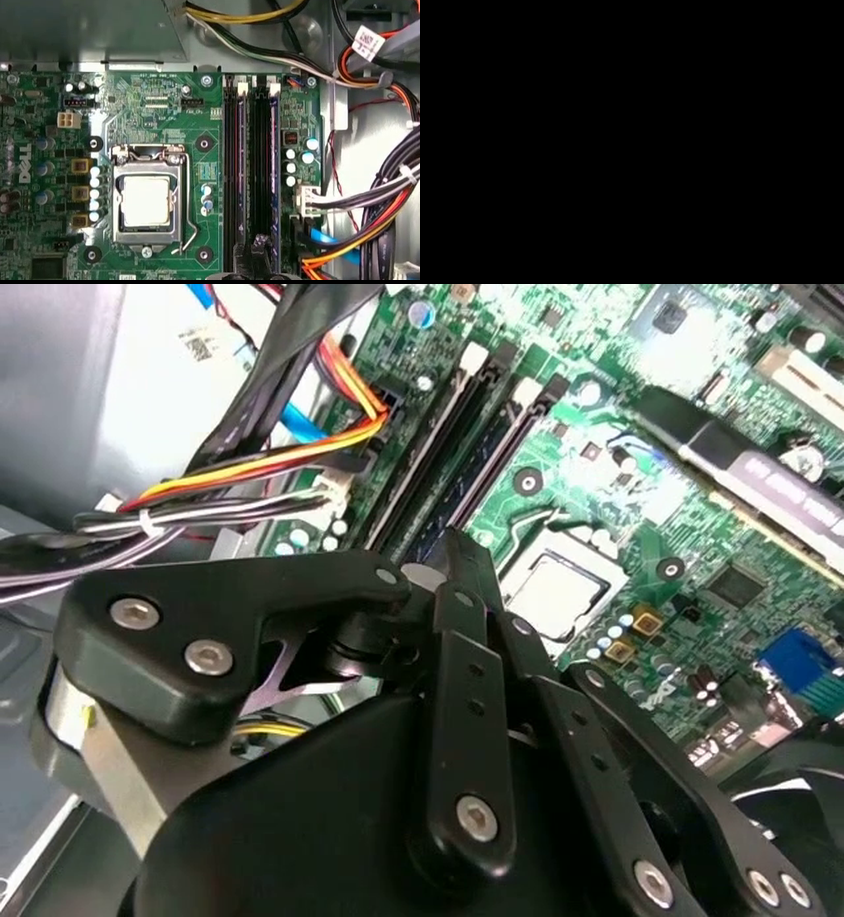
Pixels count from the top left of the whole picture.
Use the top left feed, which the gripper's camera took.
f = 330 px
> is the processor socket @ (x=147, y=201) over 2.1 cm wide
Answer in JSON.
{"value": true}
> Need to know how long the processor socket @ (x=147, y=201) is before moving on. Report lengths in cm. Answer in JSON.
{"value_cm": 6.7}
> Estimate the distance from the camera to the processor socket @ (x=147, y=201). Report lengths in cm. Answer in JSON.
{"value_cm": 21.6}
